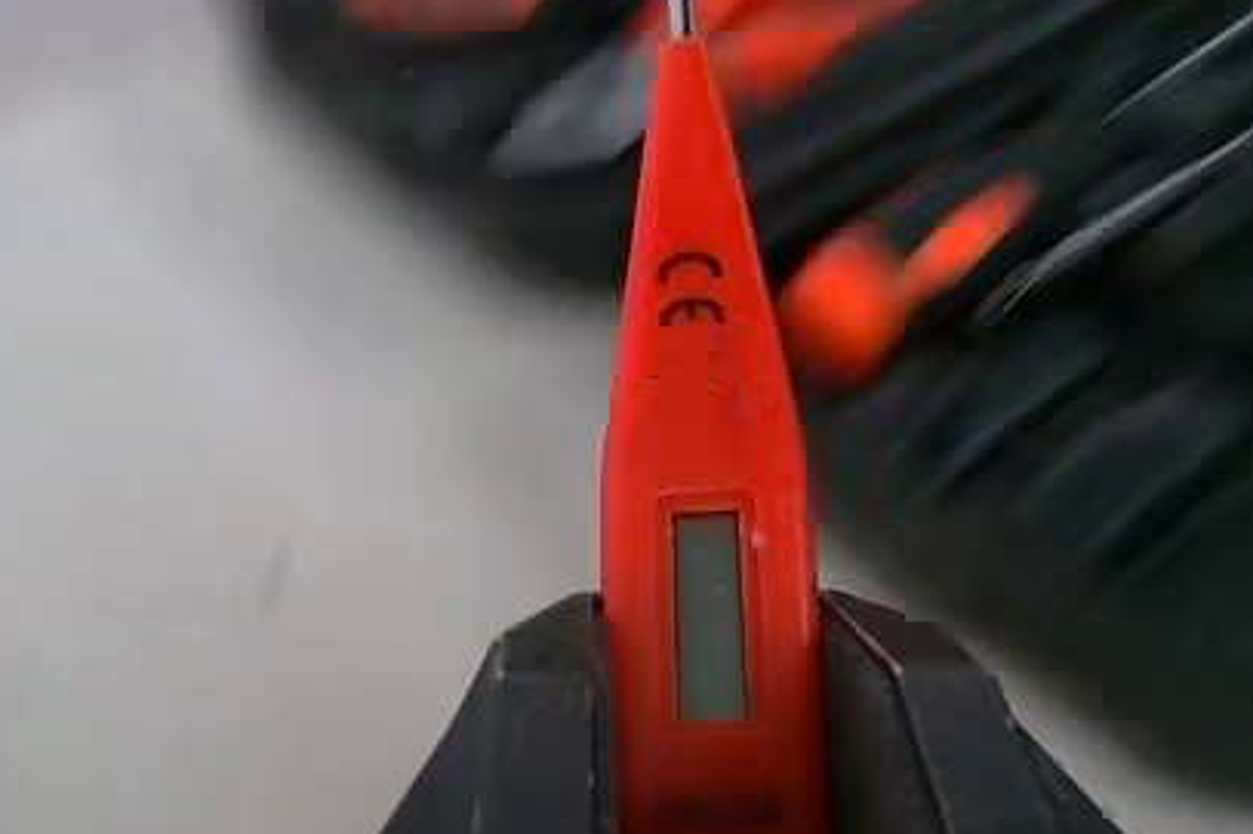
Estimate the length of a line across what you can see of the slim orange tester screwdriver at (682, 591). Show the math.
Physical size ~ 1.5 cm
Edge pixels: (601, 594), (817, 587)
Apparent size = sqrt((817 - 601)**2 + (594 - 587)**2) = 216 px
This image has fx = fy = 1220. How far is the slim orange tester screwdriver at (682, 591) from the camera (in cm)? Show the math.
Depth = focal length * physical size / apparent size = 1220 * 1.5 / 216 = 8.5 cm
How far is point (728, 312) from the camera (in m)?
0.094
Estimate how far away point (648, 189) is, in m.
0.101
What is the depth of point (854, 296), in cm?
19.0
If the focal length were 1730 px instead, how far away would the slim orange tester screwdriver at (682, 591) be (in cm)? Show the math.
Depth = focal length * physical size / apparent size = 1730 * 1.5 / 216 = 12.0 cm
